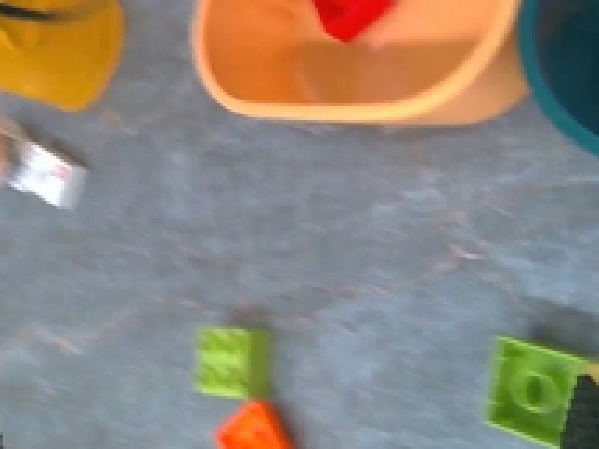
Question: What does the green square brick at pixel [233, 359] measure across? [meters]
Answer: 0.040

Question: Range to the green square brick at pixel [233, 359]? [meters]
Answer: 0.356

